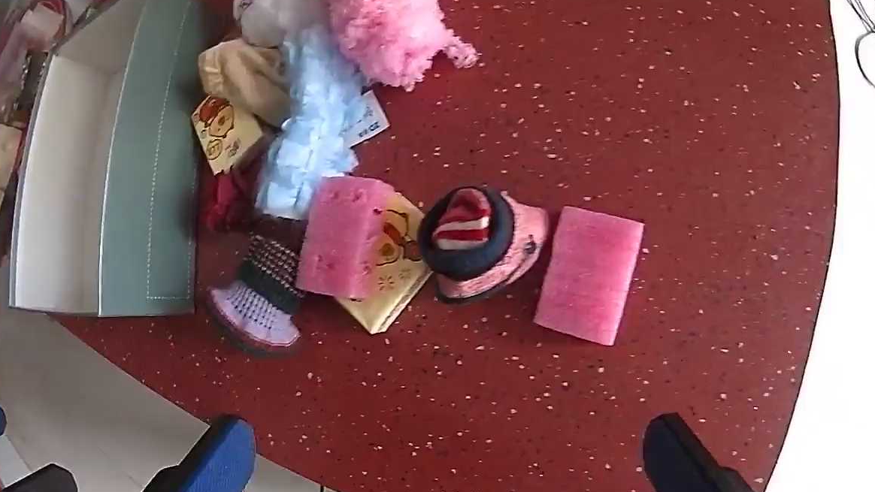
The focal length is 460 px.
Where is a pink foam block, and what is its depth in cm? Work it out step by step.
Position in the image: (594, 253)
Edges: (572, 335), (604, 214)
Size in pixels = √((604 − 572)² + (335 − 214)²) = 125 px
Real size ≈ 6.9 cm
Distance from the camera = focal length × real size ÷ size in pixels = 460 × 6.9 ÷ 125 = 25.4 cm
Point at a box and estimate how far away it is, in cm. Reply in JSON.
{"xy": [105, 203], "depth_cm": 25.5}
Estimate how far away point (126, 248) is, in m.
0.276
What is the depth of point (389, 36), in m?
0.234
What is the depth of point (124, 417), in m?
1.161
